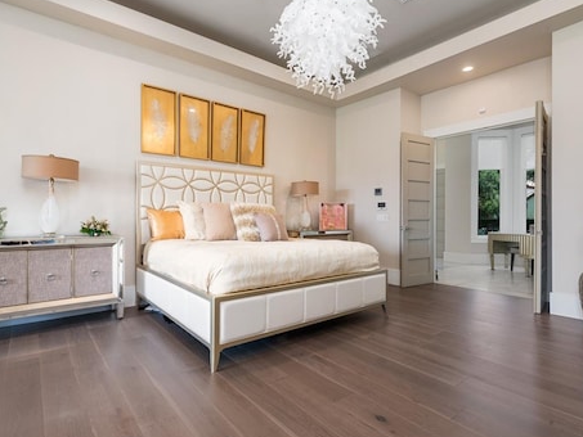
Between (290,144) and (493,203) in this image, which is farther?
(493,203)

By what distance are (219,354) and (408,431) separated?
129 centimetres

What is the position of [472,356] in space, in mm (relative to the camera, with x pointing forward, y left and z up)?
(2488, -1405, -1072)

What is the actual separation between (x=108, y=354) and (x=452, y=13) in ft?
16.5

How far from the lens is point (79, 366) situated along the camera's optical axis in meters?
2.24

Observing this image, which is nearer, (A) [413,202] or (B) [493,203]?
(A) [413,202]

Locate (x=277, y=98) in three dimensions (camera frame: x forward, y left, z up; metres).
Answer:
(5.17, 0.24, 1.98)

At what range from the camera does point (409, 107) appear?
5.25 m

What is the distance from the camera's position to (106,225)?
337cm

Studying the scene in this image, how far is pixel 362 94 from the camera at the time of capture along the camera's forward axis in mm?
5288

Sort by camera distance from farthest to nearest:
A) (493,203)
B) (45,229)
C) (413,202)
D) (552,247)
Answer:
1. (493,203)
2. (413,202)
3. (552,247)
4. (45,229)

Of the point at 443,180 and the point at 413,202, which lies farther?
the point at 443,180

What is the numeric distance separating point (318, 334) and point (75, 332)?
227 cm

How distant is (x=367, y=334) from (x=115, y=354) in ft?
7.05

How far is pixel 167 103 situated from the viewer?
3992 millimetres

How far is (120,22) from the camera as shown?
132 inches

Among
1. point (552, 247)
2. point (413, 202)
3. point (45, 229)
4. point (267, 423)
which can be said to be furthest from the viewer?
point (413, 202)

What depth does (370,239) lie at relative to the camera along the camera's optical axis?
5.60 m

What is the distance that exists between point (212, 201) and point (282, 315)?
2291 millimetres

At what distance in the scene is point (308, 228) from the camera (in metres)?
5.26

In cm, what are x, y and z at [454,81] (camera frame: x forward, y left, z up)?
(484, -248, 209)

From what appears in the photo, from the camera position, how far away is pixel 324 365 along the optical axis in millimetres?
2331

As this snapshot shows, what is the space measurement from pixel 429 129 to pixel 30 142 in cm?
544
